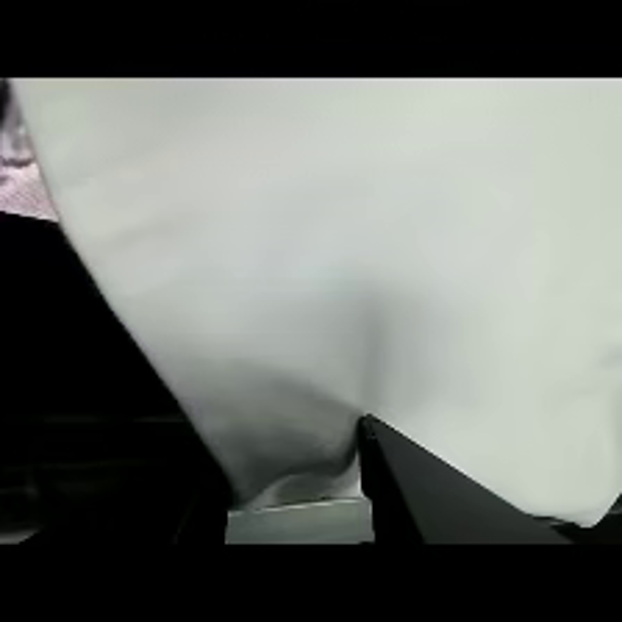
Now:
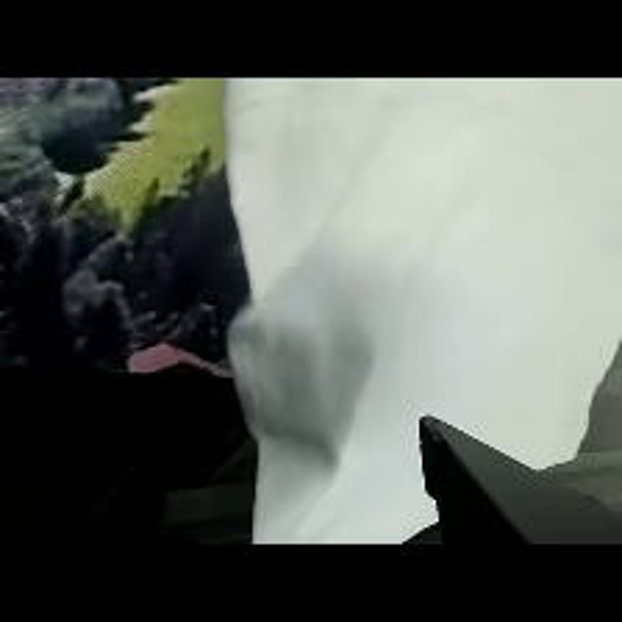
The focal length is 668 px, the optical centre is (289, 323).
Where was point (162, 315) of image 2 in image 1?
moved
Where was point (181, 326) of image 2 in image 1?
moved
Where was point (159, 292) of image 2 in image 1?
moved
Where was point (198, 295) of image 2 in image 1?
moved
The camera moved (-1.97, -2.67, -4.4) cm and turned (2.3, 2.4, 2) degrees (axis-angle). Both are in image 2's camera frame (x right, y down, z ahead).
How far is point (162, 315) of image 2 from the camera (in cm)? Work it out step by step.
In image 1: it moved, so can't triangulate
Depth ≈ 17.8 cm
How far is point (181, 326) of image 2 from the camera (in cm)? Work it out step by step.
In image 1: it moved, so can't triangulate
Depth ≈ 18.4 cm
